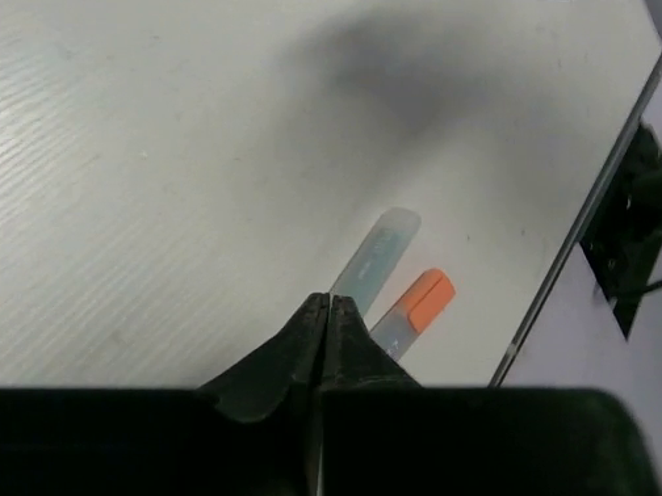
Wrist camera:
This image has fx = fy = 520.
distance from camera to pixel x=138, y=278 (inches) ... 8.9
farther of pixel x=526, y=306 and pixel x=289, y=403 ... pixel x=526, y=306
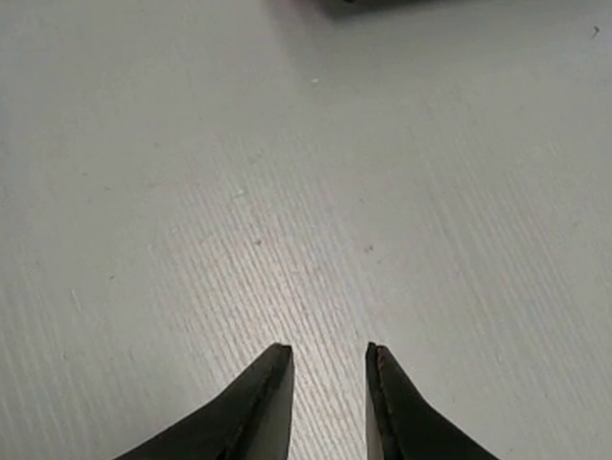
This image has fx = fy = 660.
distance from camera to pixel x=545, y=209 (inches) ... 13.5
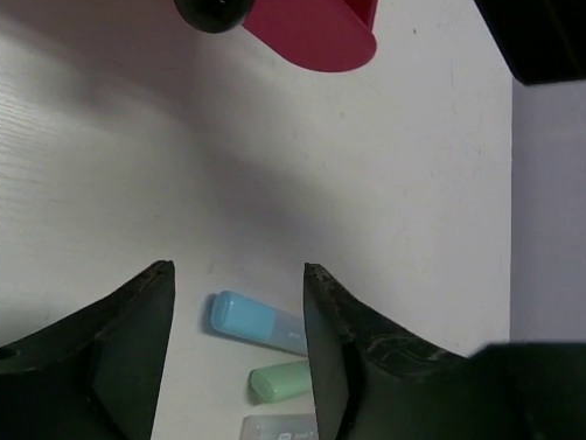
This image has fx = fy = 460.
distance from camera to pixel x=346, y=183 (inches) ... 15.4
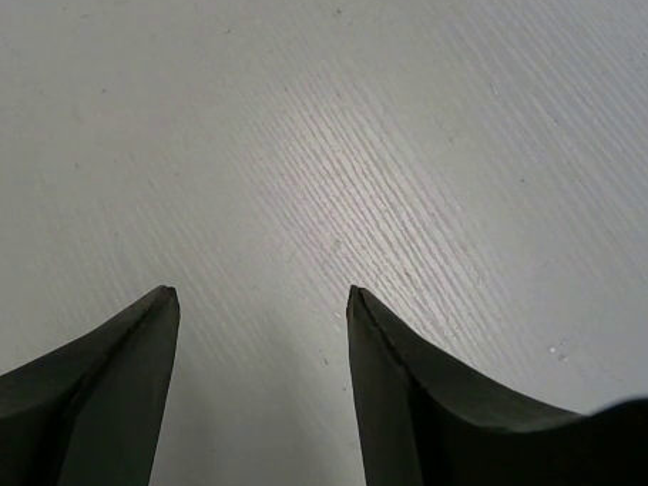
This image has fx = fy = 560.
distance from camera to pixel x=509, y=281 (inches) ... 9.8
